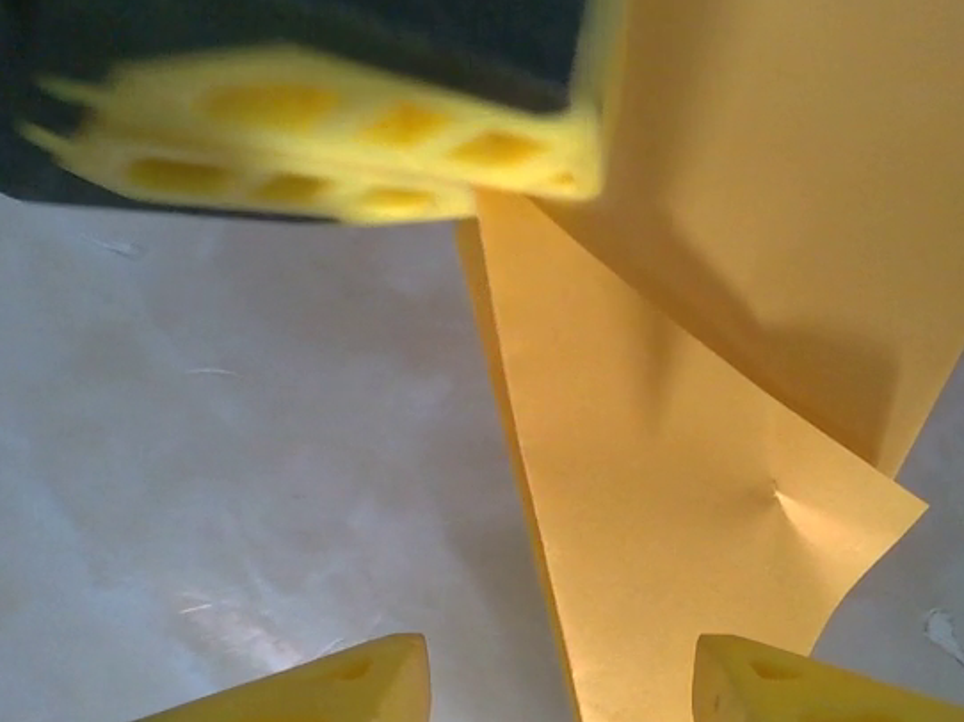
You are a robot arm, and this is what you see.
in-plane offset from the tool axis to the layered orange paper at (726, 340): 32 millimetres right, 25 millimetres up.
the layered orange paper at (726, 340) distance from viewpoint: 136 millimetres.
